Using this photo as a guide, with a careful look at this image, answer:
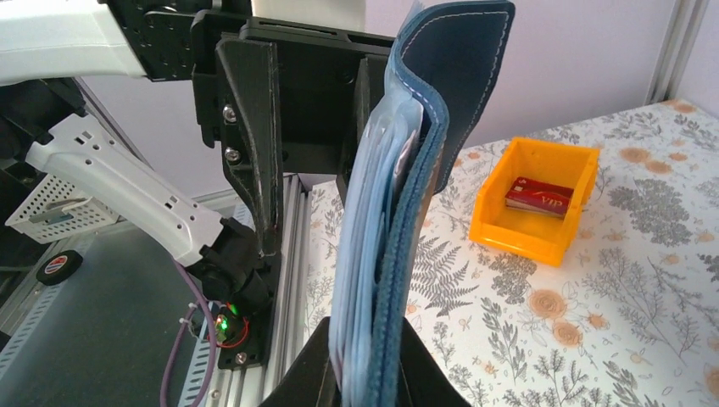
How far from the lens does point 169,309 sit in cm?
58.6

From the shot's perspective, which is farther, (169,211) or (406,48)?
(169,211)

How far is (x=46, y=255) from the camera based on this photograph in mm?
788

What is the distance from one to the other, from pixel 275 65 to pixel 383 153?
0.262ft

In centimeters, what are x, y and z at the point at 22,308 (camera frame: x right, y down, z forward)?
(-63.7, 19.1, 67.9)

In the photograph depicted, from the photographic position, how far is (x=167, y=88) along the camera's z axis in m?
0.64

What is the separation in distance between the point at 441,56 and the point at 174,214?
0.38 m

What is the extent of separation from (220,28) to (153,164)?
2.276 feet

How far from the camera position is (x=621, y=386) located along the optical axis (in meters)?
0.36

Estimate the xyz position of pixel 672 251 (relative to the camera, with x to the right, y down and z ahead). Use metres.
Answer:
(0.391, 0.056, 0.451)

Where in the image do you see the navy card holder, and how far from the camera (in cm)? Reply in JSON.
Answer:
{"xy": [398, 254], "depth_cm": 6.6}

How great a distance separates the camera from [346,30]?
0.545ft

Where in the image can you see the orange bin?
(543, 233)

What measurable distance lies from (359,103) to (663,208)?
54.8cm

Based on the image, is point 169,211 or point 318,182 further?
point 318,182

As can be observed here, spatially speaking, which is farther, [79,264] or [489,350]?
[79,264]

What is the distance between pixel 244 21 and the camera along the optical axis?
15.4cm

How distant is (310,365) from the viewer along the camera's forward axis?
6.6 cm

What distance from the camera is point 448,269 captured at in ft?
1.69
